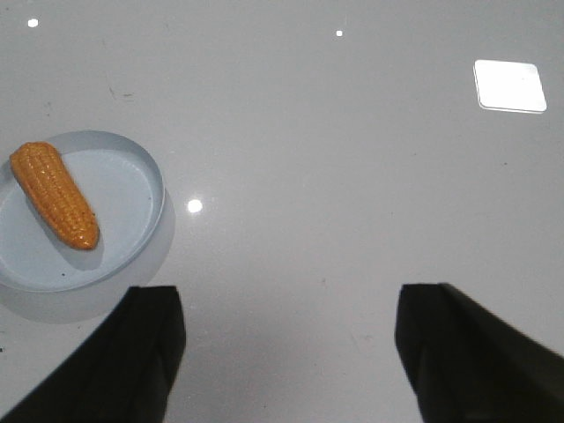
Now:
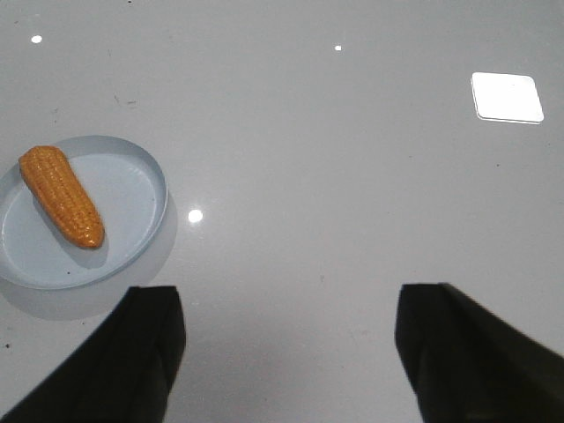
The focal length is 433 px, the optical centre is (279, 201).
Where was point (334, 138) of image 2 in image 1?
[334, 132]
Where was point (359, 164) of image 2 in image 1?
[360, 159]
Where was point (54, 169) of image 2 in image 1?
[46, 167]
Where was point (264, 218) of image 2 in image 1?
[263, 217]
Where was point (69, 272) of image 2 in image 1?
[63, 274]
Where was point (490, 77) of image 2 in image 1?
[493, 65]
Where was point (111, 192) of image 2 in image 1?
[106, 190]
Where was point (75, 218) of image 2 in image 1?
[68, 218]
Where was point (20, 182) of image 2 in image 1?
[12, 180]
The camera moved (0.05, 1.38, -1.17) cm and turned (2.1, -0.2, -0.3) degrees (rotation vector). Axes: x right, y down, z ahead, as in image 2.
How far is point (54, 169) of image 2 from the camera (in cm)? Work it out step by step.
Same point in image 1: (46, 167)
Lens distortion: small
Without the rotation = (46, 167) rotated by (-2.1, 0.2, 0.3) degrees = (49, 182)
Disparity in y = 182 - 169 = 13 px
Pixels from centre = 182 - 201 = -19 px
Depth = (focal length * move down - pixels from centre * move ahead) / disparity = (433 * 1.38 - (-19) * (-1.17)) / 13 = (597.54 - 22.23) / 13 = 575.31 / 13 = 44.3 cm
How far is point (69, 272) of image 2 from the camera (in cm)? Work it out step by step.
Same point in image 1: (63, 274)
Lens distortion: small
Without the rotation = (63, 274) rotated by (-2.1, 0.2, 0.3) degrees = (63, 289)
Disparity in y = 289 - 272 = 17 px
Pixels from centre = 289 - 201 = 88 px
Depth = (focal length * move down - pixels from centre * move ahead) / disparity = (433 * 1.38 - 88 * (-1.17)) / 17 = (597.54 - (-102.96)) / 17 = 700.5 / 17 = 41.2 cm
